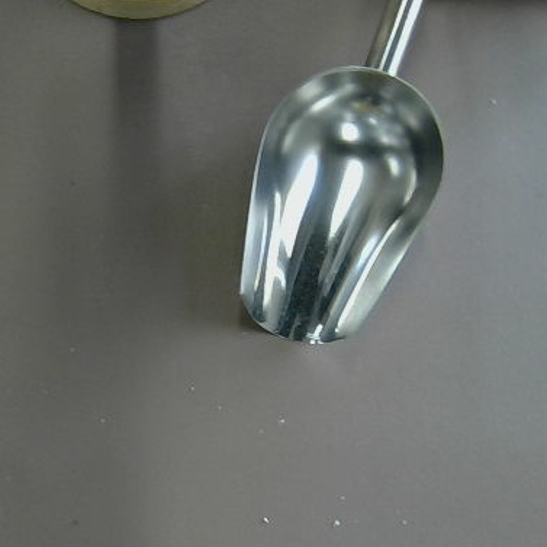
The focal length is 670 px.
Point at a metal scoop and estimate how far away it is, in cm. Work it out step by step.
Pixel: (351, 148)
Edge pixels: (263, 136), (441, 171)
Span in pixels = √((441 − 263)² + (171 − 136)²) = 181 px
Actual span ≈ 9.6 cm
Depth = focal length × actual span ÷ span in pixels = 670 × 9.6 ÷ 181 = 35.5 cm
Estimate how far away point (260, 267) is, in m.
0.369
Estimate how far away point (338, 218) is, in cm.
36.8
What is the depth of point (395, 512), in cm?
38.0
